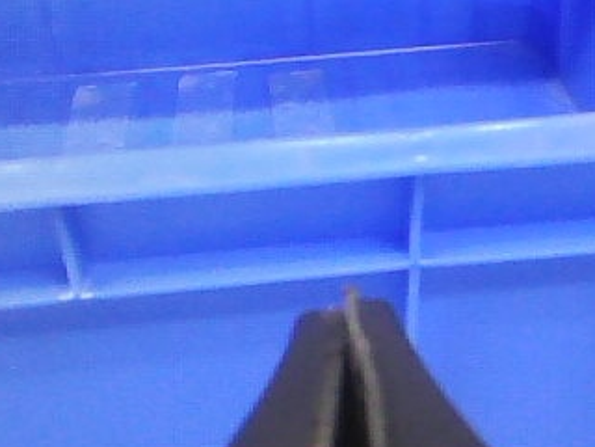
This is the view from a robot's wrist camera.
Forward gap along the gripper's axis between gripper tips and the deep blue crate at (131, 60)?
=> About 15.2 in.
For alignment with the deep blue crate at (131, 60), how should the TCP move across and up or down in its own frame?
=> 4.5 in to the left and 2.9 in down.
